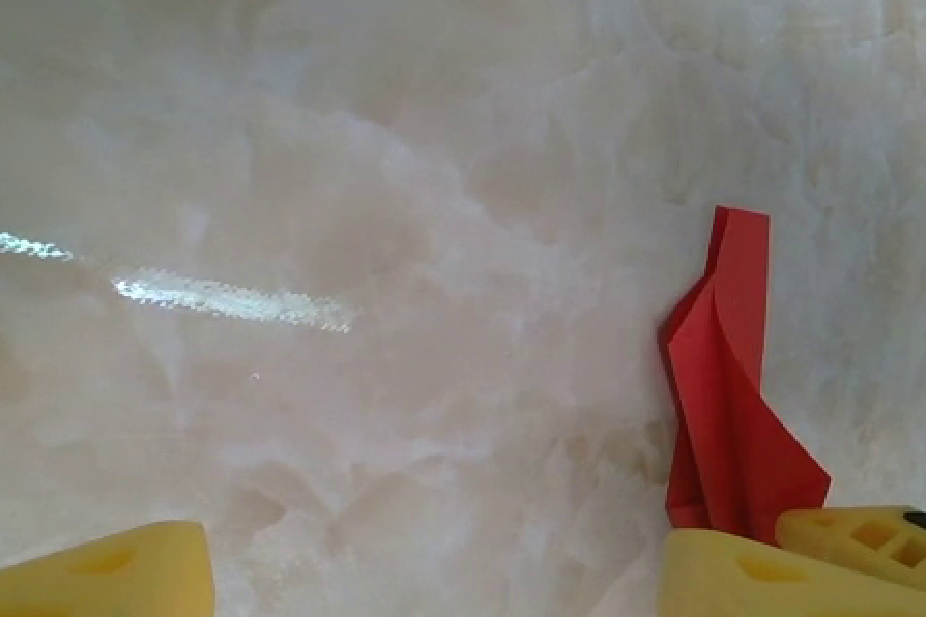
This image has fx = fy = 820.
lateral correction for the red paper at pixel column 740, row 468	right
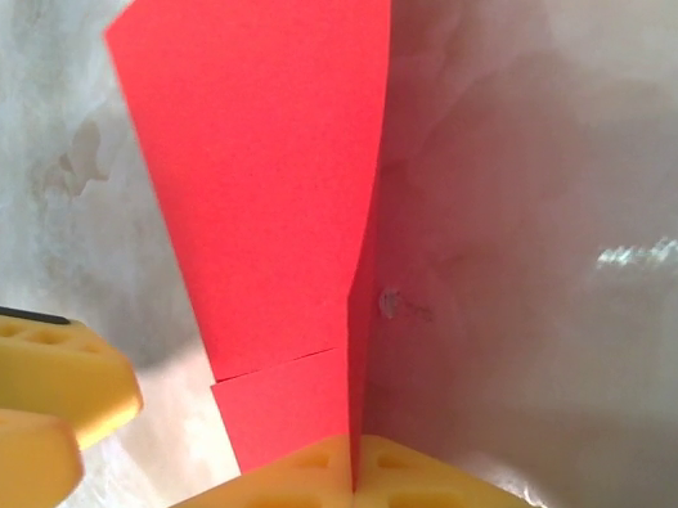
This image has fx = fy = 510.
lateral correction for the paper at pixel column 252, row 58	left
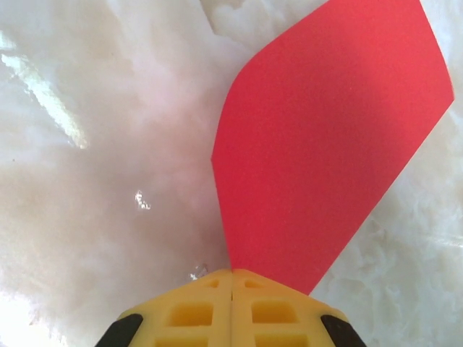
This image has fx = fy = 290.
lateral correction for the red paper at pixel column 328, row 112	right
